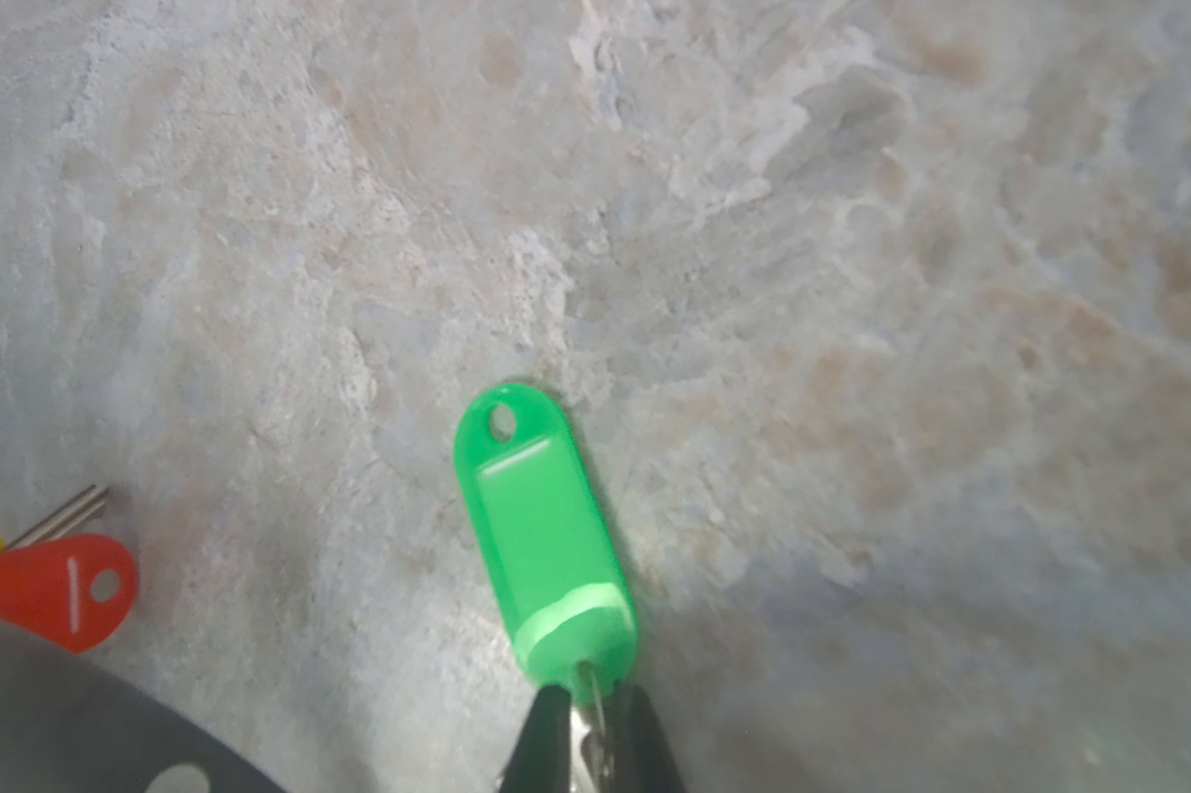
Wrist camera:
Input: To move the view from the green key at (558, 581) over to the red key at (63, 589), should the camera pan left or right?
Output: left
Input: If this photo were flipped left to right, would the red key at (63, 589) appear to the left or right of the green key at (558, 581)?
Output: right
